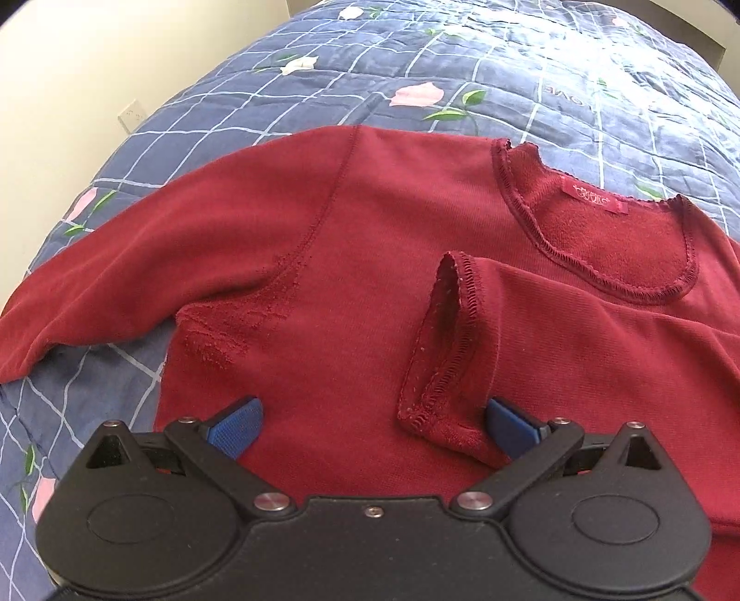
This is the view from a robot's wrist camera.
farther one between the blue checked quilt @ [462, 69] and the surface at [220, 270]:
the blue checked quilt @ [462, 69]
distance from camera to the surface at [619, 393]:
0.132m
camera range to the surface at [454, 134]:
0.228m
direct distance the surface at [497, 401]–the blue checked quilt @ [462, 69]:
0.327m
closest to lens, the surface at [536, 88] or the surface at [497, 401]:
the surface at [497, 401]
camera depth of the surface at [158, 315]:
0.165m
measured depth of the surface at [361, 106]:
0.251m
